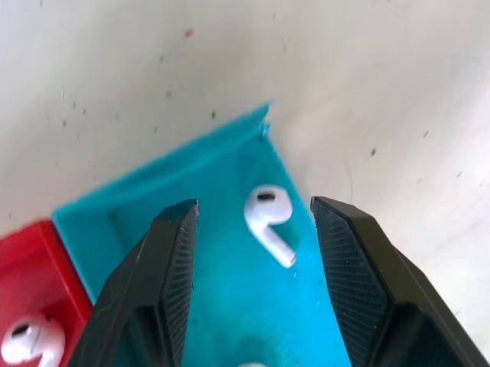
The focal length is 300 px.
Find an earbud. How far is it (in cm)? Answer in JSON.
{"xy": [268, 206], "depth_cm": 11.5}
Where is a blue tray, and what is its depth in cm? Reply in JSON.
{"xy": [259, 311], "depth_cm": 12.8}
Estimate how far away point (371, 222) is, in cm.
7.5
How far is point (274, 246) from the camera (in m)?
0.12
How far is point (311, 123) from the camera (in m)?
0.14
